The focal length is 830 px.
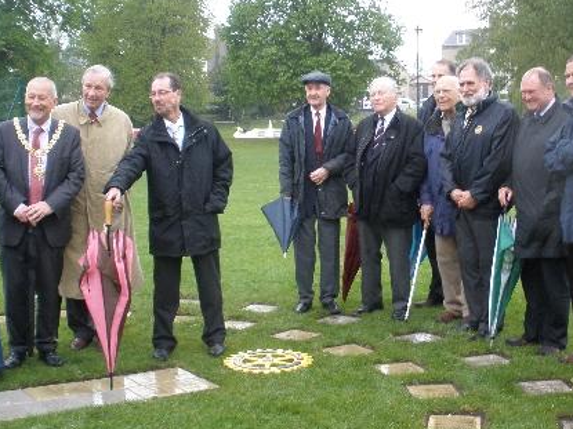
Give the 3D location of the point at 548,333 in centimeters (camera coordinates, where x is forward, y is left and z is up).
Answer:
(625, -201, -91)

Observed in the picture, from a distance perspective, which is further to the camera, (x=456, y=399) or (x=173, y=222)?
(x=173, y=222)

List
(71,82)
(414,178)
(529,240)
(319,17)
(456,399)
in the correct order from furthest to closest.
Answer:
(71,82) → (319,17) → (414,178) → (529,240) → (456,399)

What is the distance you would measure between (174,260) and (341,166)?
1924mm

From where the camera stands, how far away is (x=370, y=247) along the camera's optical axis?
297 inches

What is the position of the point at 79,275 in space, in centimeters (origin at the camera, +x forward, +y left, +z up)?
(669, 163, -48)

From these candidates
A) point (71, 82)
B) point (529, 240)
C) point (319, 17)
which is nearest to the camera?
point (529, 240)

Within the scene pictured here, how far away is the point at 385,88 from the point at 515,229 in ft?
5.74

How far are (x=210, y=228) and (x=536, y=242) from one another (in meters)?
2.43

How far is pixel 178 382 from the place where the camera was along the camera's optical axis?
5695 millimetres

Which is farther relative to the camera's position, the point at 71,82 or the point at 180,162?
the point at 71,82

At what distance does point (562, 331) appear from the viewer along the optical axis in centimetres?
623

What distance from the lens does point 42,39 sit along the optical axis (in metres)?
30.5

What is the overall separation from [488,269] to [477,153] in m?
0.95

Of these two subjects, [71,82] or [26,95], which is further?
[71,82]

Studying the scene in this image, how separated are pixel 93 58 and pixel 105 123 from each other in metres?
37.4

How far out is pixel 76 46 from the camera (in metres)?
43.6

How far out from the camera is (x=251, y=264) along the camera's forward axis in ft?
33.1

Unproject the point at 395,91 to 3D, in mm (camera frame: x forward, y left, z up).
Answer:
(7056, -932, 1050)

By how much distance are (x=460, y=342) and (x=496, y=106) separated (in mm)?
1917

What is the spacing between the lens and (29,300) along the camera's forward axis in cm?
624

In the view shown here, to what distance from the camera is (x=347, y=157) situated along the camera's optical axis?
7.55 metres

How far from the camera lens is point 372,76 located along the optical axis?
4111 cm
